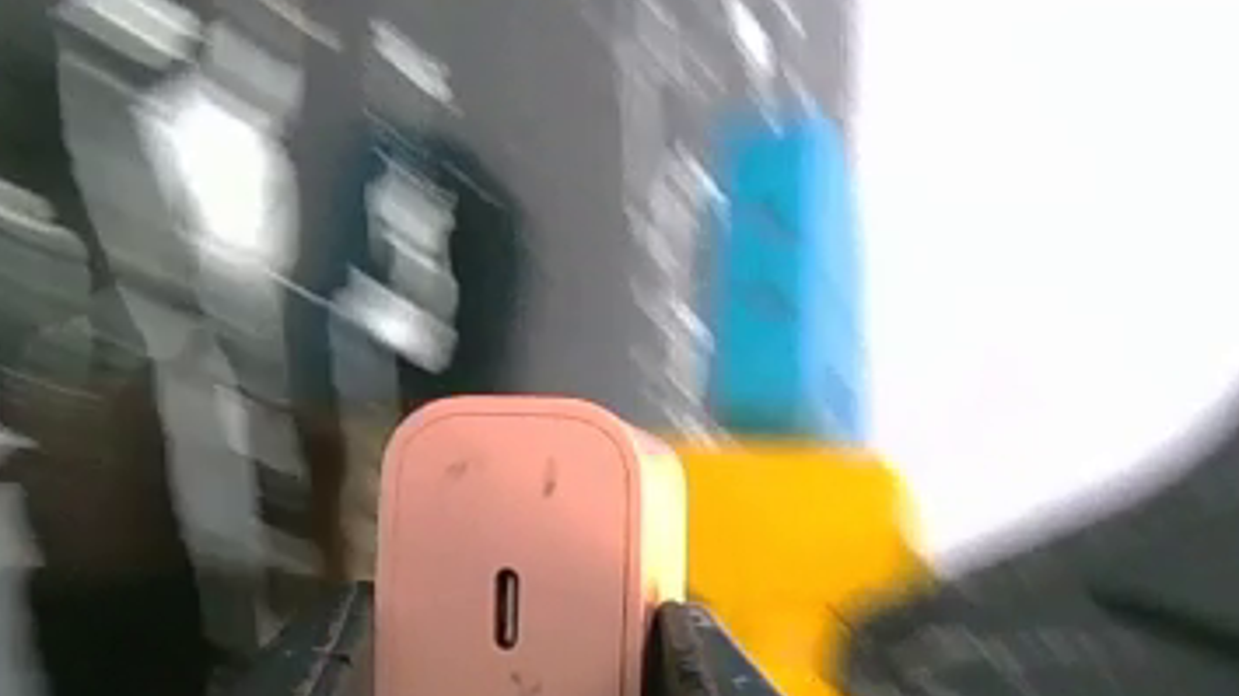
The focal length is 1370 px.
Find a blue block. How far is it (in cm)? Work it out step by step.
Position in the image: (789, 264)
Edges: (789, 117), (789, 435)
Apparent size = 435 - 117 = 318 px
True size ≈ 5.2 cm
Distance = focal length × true size / apparent size = 1370 × 5.2 / 318 = 22.4 cm
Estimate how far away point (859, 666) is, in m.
0.188
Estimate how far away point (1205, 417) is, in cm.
58.3
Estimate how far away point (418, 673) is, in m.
0.136
